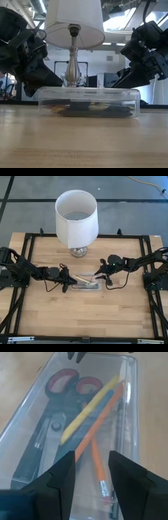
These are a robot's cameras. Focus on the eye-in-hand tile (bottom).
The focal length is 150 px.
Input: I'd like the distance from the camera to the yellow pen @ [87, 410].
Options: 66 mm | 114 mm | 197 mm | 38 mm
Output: 197 mm
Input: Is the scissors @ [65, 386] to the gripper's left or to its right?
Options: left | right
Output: left
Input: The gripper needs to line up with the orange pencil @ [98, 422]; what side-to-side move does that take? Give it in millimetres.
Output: 11 mm to the right
